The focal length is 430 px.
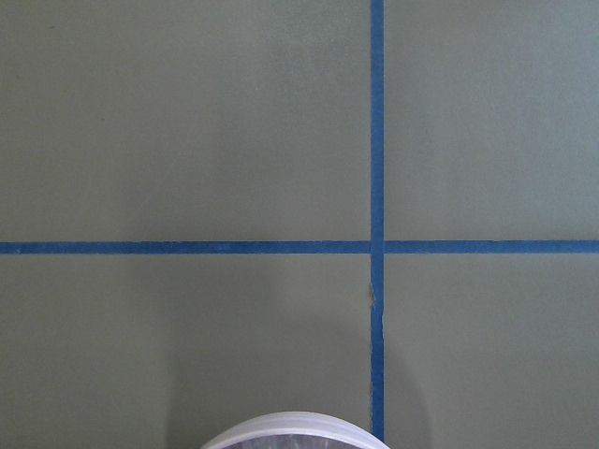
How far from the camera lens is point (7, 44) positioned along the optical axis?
1.150 ft

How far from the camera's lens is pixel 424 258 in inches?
13.22

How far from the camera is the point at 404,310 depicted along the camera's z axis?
336 millimetres

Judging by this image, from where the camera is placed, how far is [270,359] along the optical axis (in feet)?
1.117

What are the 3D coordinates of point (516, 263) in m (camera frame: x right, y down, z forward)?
(0.166, 0.031, 0.333)

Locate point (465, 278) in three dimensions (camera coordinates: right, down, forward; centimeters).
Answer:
(12.7, 4.3, 33.4)

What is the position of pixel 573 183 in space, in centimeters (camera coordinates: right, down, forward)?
(20.9, -3.0, 33.2)

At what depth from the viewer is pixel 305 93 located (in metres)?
0.340

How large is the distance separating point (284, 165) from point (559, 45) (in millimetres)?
231

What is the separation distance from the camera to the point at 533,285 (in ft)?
1.091

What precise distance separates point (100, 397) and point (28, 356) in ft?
0.221

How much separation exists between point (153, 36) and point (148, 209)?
0.138 metres

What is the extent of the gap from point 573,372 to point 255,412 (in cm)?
24.7

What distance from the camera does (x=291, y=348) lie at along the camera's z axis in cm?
34.0

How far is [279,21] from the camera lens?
34.1 centimetres

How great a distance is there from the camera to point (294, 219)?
13.39 inches

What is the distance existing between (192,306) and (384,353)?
155 millimetres

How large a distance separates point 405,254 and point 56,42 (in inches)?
12.89
